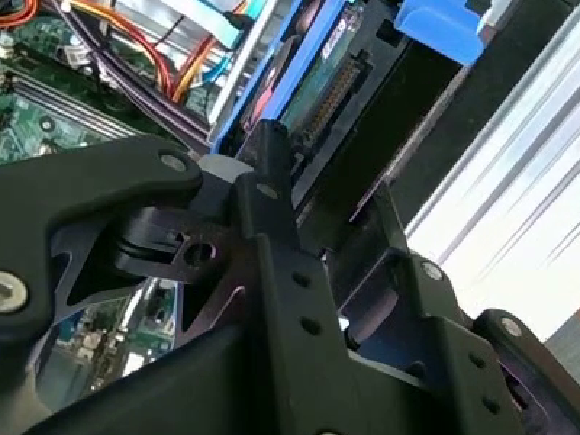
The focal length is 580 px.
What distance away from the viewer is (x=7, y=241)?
0.07 m

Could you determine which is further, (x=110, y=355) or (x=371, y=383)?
(x=110, y=355)

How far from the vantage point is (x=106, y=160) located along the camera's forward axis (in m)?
0.10

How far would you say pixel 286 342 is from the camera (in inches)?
3.06

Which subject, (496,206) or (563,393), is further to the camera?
(496,206)

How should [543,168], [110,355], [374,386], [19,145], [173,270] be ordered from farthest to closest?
[110,355]
[543,168]
[19,145]
[173,270]
[374,386]

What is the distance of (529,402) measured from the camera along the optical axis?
0.363 ft

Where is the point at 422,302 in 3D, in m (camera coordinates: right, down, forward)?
(0.026, 0.017, 0.113)

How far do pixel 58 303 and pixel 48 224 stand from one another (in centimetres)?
2.0

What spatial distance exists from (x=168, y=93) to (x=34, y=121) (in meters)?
0.13

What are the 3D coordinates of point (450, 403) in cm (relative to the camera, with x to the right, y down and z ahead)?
(2.4, 2.8, 8.6)

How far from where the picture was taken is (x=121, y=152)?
0.345ft

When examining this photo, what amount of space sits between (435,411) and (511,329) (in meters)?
0.04

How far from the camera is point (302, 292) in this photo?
0.09 metres

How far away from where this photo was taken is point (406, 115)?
0.14 metres

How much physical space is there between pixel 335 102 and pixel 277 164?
0.073 ft

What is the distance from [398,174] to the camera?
26.0 centimetres

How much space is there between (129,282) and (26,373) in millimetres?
37

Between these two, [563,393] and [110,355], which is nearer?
[563,393]

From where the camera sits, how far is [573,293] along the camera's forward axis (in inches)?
19.87

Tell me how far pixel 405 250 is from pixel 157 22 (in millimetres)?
319

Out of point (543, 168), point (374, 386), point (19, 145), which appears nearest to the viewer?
point (374, 386)

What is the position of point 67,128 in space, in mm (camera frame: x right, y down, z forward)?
(-163, -65, 412)
